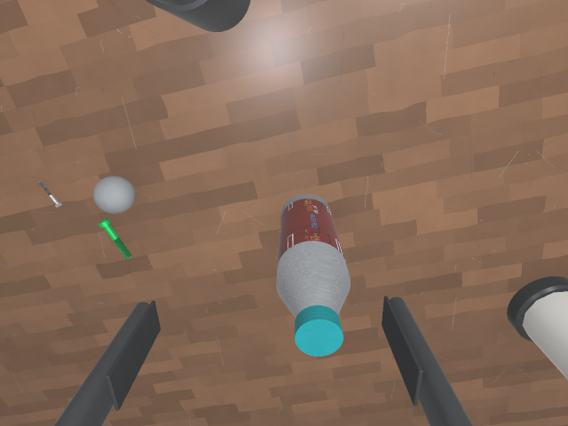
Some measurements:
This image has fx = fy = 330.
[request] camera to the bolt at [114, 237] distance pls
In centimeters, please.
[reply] 37.4 cm
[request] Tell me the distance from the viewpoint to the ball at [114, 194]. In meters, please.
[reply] 0.324 m
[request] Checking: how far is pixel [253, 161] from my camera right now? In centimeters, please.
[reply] 34.5 cm
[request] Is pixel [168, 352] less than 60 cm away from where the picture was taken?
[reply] Yes
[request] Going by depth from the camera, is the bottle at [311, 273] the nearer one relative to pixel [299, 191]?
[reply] Yes
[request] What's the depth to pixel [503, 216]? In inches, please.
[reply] 14.4 in
